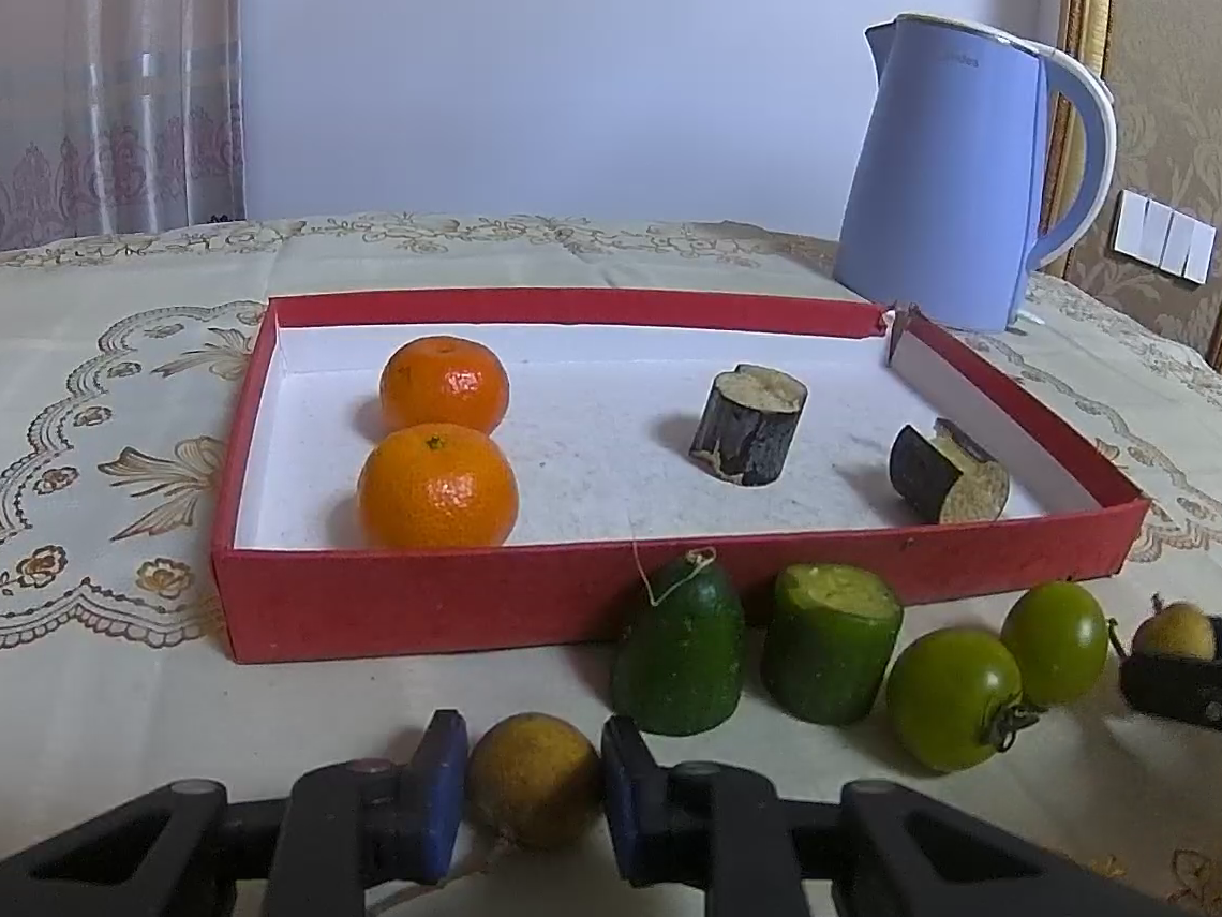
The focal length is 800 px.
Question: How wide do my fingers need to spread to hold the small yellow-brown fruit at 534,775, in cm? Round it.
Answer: 3 centimeters

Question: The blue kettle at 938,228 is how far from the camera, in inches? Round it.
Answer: 19 inches

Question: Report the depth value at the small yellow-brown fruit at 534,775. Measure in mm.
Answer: 141 millimeters

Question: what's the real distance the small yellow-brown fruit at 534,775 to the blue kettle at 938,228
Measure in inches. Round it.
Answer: 21 inches

